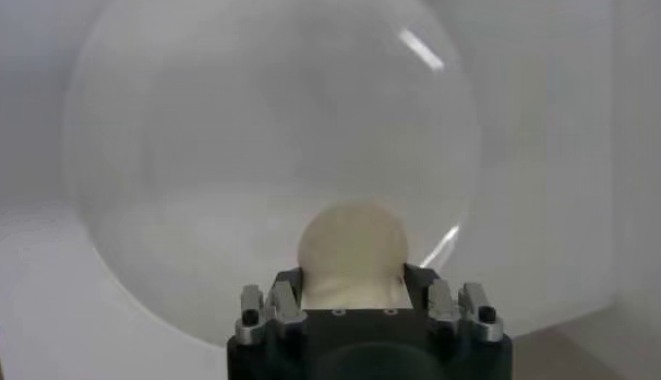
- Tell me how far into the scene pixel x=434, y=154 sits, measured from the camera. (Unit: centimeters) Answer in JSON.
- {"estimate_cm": 32}
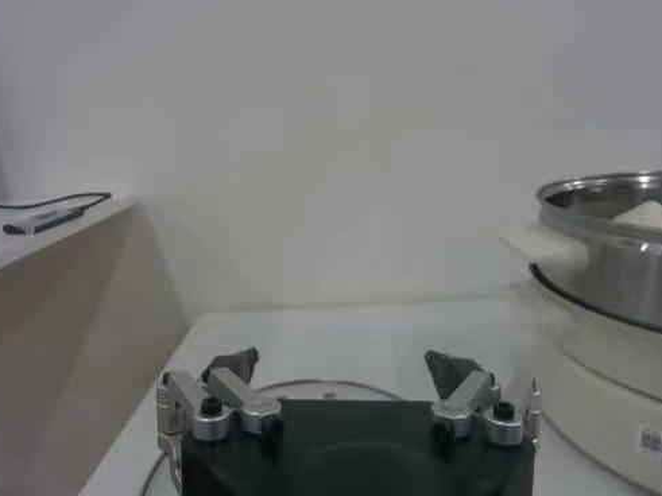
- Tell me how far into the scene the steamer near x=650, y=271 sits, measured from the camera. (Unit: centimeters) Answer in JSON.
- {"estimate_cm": 31}
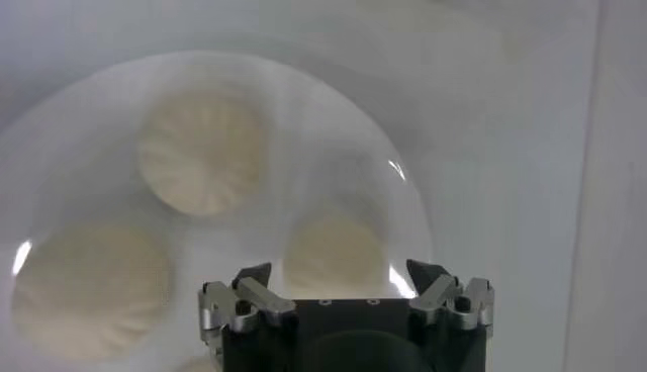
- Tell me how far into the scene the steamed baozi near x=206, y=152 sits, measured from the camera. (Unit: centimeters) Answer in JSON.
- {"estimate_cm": 23}
